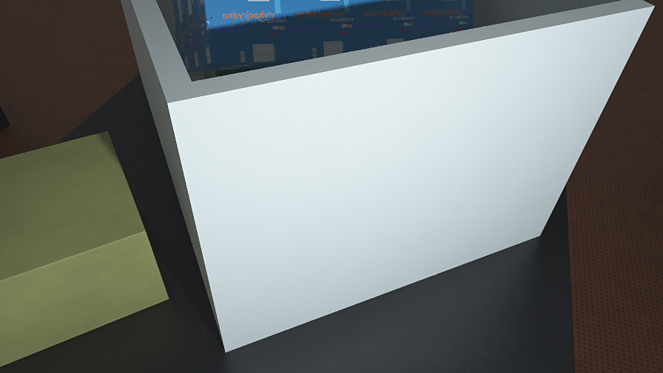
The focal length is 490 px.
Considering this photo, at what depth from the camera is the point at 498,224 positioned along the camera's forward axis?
41.0 centimetres

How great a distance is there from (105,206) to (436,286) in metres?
0.268

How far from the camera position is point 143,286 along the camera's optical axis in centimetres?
37.1

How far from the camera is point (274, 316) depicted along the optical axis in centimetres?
35.9

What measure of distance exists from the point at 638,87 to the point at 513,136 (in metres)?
2.414

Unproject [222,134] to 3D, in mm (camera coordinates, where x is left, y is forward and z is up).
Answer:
(52, 235, 25)

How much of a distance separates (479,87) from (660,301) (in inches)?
59.11

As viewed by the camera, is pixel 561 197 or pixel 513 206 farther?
pixel 561 197

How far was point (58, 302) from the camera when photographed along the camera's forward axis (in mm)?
338

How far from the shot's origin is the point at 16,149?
1835 mm

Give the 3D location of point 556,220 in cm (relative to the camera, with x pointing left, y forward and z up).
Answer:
(-21.7, 47.3, -3.3)

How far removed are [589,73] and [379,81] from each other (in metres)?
0.164

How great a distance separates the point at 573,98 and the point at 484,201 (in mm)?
96

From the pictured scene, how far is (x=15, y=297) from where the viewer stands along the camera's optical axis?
0.318 m

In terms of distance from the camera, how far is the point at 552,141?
14.21 inches

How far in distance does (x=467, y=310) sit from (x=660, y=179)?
183.0 centimetres

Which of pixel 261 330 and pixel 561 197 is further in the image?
pixel 561 197

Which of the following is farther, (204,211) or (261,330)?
(261,330)

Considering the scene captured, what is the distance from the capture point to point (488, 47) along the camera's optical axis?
271 millimetres

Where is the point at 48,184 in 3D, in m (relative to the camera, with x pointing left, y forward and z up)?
(0.212, 0.367, 0.001)

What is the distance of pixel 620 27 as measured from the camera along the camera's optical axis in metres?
0.307

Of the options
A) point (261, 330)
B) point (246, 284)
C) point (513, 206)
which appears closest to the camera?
point (246, 284)

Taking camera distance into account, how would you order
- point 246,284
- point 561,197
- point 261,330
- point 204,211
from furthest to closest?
1. point 561,197
2. point 261,330
3. point 246,284
4. point 204,211
